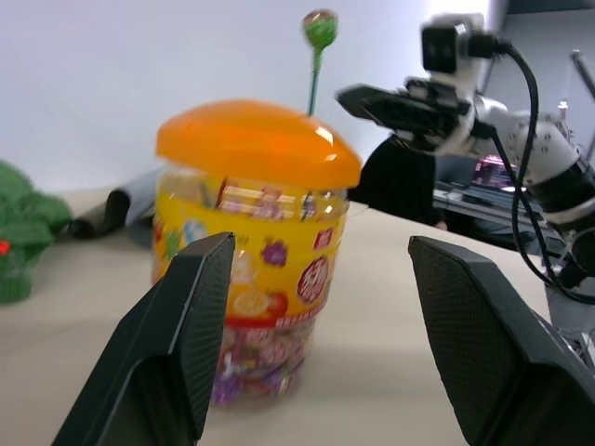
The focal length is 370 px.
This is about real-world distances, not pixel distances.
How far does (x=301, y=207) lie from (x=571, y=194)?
31.0cm

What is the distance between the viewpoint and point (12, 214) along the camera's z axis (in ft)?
1.158

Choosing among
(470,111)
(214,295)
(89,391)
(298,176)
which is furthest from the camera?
(470,111)

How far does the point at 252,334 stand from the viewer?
0.234 meters

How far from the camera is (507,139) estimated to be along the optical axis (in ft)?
1.199

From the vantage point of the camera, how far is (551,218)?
1.254 feet

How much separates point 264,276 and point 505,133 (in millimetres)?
297

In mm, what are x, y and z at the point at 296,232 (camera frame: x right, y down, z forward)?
(-1, 5, 212)

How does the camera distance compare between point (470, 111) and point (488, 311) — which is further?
point (470, 111)

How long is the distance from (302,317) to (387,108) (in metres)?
0.201

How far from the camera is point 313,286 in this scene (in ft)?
0.780

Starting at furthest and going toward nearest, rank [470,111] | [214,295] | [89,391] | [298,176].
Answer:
[470,111] > [298,176] > [214,295] > [89,391]

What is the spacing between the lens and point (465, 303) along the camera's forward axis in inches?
2.83

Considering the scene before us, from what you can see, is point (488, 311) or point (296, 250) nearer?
point (488, 311)

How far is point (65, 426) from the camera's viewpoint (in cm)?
5.2

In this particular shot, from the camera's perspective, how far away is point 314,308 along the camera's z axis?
24.8cm

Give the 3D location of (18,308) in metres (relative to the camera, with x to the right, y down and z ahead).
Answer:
(-0.255, 0.077, 0.330)

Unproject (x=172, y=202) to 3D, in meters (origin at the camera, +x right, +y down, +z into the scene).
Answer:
(-0.076, -0.014, 0.222)

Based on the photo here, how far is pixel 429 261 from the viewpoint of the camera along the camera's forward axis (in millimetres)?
92

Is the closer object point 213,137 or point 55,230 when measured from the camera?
point 213,137

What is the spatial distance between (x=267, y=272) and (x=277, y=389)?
0.335ft

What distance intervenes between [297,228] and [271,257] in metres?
0.023

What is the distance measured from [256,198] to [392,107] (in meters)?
0.186
